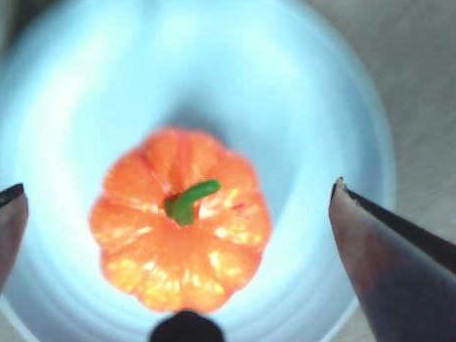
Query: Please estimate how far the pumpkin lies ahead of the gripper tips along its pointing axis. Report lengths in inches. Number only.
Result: 1.4
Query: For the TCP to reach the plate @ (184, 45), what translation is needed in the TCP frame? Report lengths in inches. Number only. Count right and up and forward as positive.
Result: [+0.1, +0.7, +4.8]
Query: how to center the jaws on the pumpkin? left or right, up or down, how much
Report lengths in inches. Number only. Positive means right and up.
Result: [+0.0, -1.4]
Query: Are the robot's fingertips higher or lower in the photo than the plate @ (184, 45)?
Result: lower
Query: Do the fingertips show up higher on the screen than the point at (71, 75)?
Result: no
